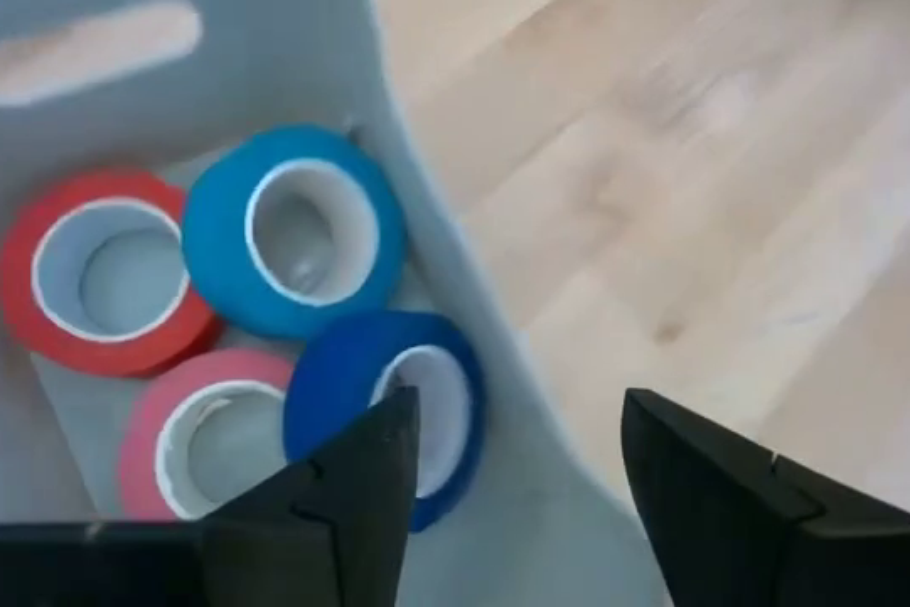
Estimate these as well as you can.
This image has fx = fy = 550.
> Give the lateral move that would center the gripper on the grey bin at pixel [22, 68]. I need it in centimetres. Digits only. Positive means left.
+12.2
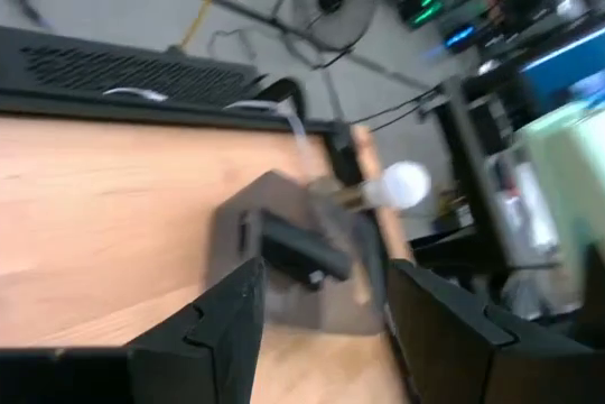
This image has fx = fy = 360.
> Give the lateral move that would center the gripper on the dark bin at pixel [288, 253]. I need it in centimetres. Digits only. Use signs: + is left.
+1.3
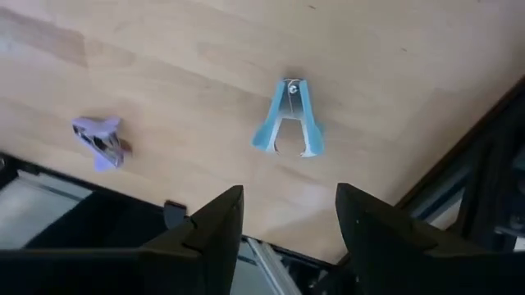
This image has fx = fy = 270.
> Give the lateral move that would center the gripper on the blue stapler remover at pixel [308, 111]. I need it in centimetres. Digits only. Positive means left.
-1.9
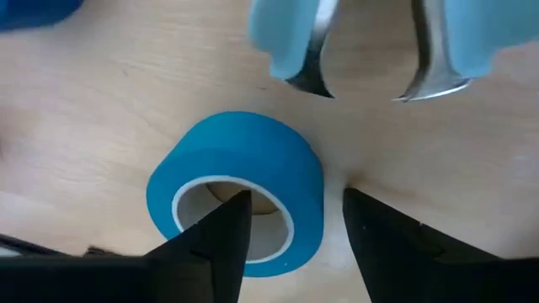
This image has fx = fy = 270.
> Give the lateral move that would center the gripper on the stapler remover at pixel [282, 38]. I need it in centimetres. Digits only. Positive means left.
+0.8
